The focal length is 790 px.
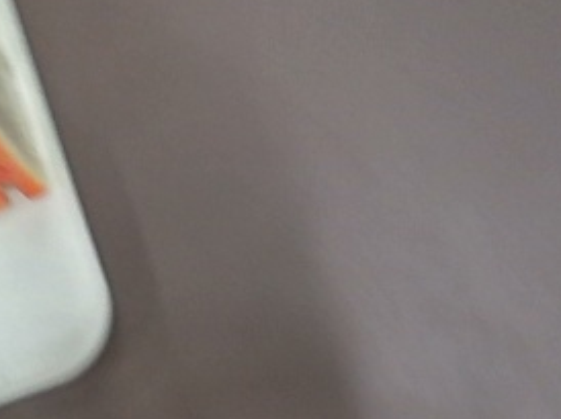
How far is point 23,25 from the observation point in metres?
0.37

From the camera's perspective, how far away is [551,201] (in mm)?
343

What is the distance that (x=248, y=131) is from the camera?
0.36m

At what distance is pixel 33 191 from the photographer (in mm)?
354

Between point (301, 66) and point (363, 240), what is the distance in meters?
0.08

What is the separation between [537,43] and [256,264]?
0.15m

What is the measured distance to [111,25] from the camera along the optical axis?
37.0cm

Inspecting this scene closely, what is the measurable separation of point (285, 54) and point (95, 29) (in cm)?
8.9

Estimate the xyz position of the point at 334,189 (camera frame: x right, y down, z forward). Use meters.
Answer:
(0.023, -0.008, 0.350)

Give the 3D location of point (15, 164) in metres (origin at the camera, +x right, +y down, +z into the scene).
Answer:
(-0.116, -0.020, 0.340)

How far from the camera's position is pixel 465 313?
0.34 m

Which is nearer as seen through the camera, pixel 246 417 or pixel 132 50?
pixel 246 417

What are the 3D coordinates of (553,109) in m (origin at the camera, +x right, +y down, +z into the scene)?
(0.113, -0.041, 0.349)

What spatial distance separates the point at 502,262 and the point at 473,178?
38mm

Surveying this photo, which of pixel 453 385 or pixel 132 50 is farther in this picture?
pixel 132 50

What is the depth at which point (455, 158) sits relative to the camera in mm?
349

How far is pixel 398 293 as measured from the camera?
341mm

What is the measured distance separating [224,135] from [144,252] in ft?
0.21

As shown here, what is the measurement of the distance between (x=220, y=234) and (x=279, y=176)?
1.43 inches

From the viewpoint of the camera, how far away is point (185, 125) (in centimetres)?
36.0
